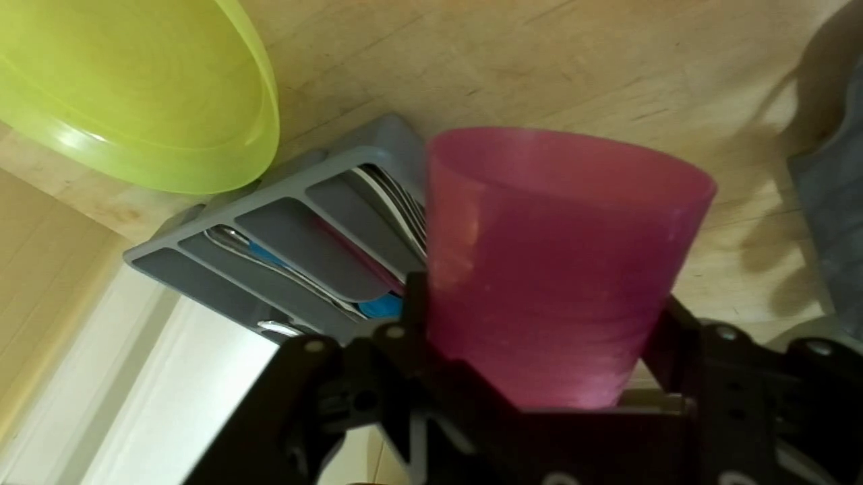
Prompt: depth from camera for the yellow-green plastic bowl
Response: about 0.268 m

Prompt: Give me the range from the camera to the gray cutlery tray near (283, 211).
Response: about 0.301 m

